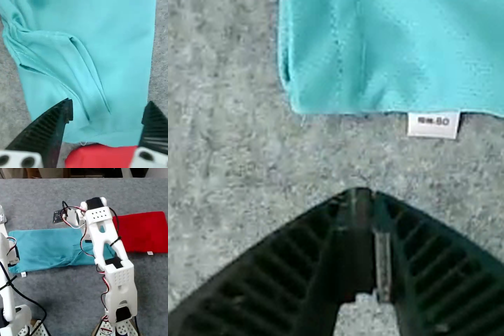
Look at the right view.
line length the small white tag seen at (x=436, y=125) to pixel (x=481, y=283) ... 10cm.
farther from camera (pixel (x=265, y=260) vs the small white tag seen at (x=436, y=125)) ... The small white tag seen at (x=436, y=125).
farther from camera (pixel (x=453, y=216) vs pixel (x=481, y=283)) ... Pixel (x=453, y=216).
pixel (x=267, y=288) depth estimate ... 11cm.
sensor-to-pixel (x=486, y=22) distance ... 18cm.
pixel (x=296, y=210) distance from lens ... 21cm.
Distance (pixel (x=453, y=216), pixel (x=296, y=210)) ... 5cm.
Euclidean distance pixel (x=265, y=260) to pixel (x=486, y=22) ... 10cm.
